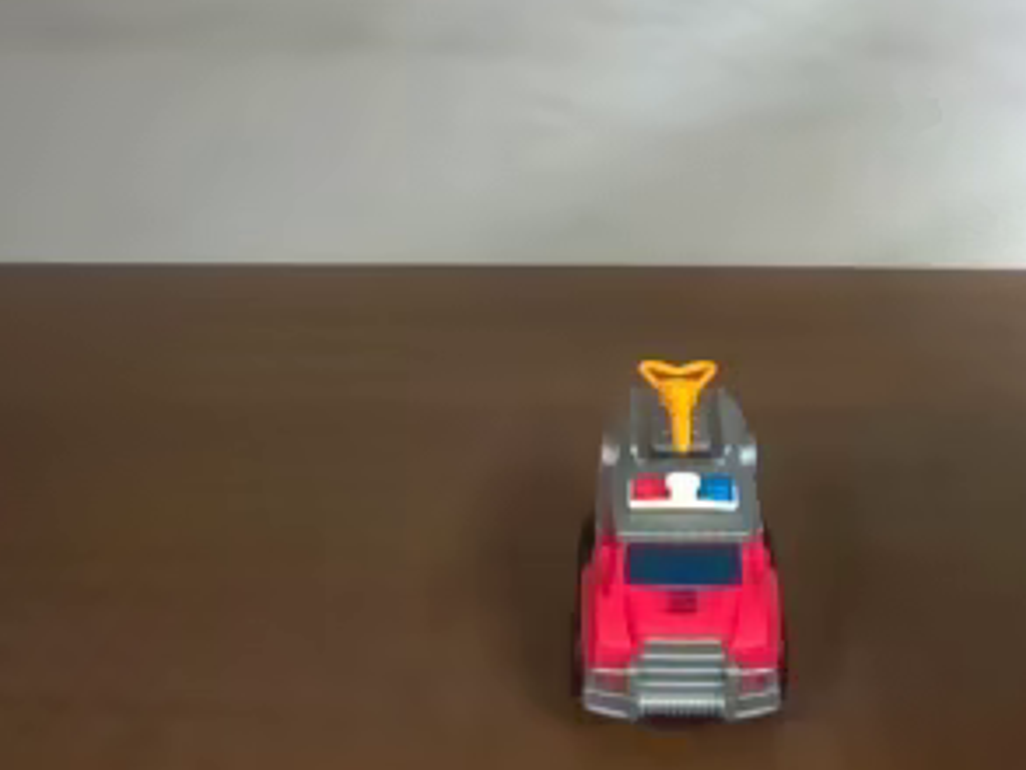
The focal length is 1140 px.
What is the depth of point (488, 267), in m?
0.63
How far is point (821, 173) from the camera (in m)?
0.60
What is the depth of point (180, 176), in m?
0.61
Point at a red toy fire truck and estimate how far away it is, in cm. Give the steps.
Pixel: (681, 628)
Opposite edges: (681, 365), (681, 715)
Apparent size = 715 - 365 = 350 px
Actual size ≈ 10.7 cm
Distance = focal length · actual size / apparent size = 1140 · 10.7 / 350 = 34.9 cm
